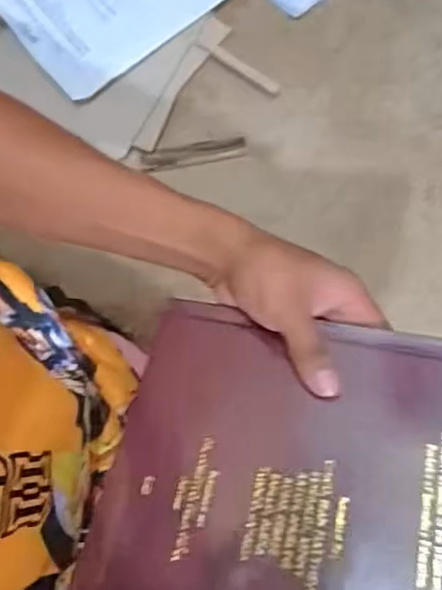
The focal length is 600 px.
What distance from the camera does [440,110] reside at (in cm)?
69.5

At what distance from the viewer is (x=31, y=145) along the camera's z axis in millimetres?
383

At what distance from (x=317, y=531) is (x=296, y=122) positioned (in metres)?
0.51

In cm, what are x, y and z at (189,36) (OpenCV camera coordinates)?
(-3.7, -32.3, 72.1)

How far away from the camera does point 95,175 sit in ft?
1.27

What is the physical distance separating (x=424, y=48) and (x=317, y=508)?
0.61 metres

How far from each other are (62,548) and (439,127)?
594 millimetres

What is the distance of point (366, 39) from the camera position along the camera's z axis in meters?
0.72

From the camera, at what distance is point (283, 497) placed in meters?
0.33

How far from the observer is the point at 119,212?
0.39m

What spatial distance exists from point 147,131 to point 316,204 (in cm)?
22.4

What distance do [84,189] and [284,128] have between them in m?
0.39

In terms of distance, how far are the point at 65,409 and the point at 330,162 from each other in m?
0.43

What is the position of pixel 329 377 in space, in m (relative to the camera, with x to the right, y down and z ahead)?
(0.065, 0.046, 0.348)

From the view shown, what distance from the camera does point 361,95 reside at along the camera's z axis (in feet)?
2.31

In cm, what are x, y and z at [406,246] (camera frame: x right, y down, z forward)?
(21.5, -5.9, 66.9)

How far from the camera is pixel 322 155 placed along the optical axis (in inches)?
27.18

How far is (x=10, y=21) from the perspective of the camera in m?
0.71
